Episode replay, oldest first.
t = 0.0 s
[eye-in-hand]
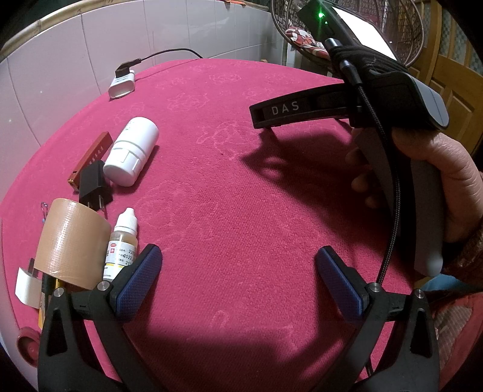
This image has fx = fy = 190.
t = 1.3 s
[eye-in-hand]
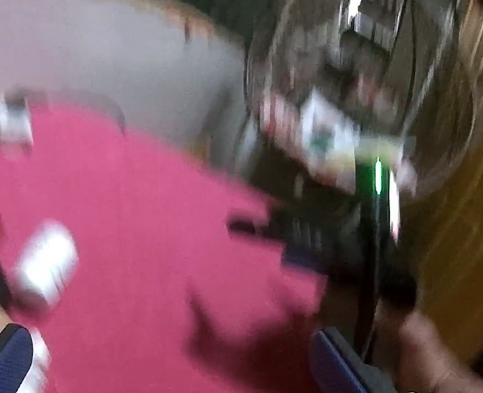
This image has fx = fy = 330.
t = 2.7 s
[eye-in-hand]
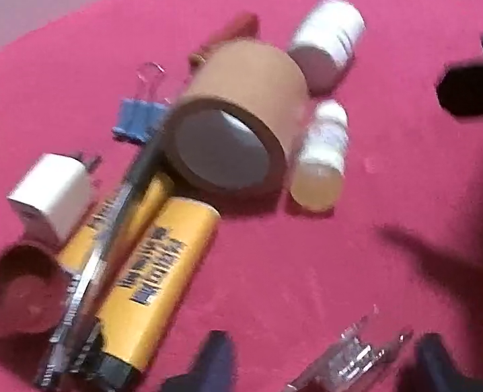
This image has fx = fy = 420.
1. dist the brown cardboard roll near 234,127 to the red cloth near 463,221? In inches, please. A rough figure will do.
roughly 4 inches
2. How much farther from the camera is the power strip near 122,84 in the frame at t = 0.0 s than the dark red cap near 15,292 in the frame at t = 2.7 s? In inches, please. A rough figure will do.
6 inches
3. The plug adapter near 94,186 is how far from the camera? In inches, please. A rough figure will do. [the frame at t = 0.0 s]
roughly 5 inches
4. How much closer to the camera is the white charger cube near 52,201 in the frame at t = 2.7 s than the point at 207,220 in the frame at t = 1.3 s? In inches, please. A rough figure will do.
11 inches
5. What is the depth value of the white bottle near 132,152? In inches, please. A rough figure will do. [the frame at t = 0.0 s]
roughly 5 inches
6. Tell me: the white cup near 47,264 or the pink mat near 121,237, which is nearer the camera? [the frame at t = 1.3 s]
the white cup
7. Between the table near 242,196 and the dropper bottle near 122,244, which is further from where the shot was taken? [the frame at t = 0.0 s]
the table
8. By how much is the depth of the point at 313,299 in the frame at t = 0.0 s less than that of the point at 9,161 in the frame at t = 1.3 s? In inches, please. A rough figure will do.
10 inches
